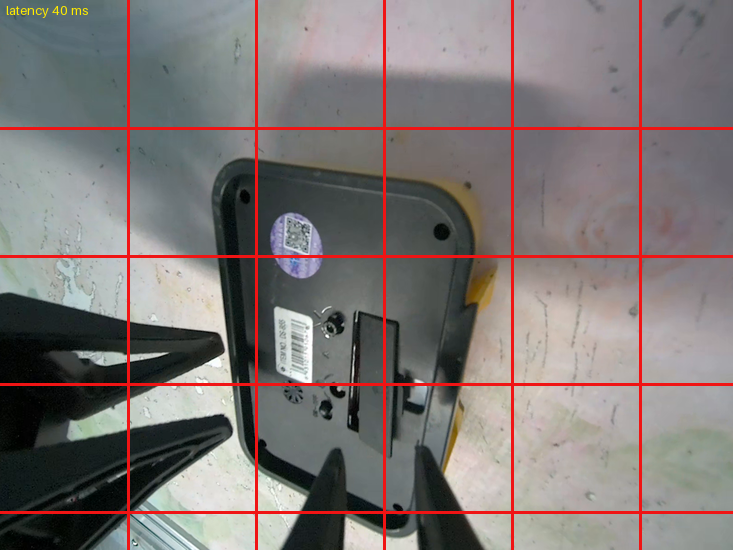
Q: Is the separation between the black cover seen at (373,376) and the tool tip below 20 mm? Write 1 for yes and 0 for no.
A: 0
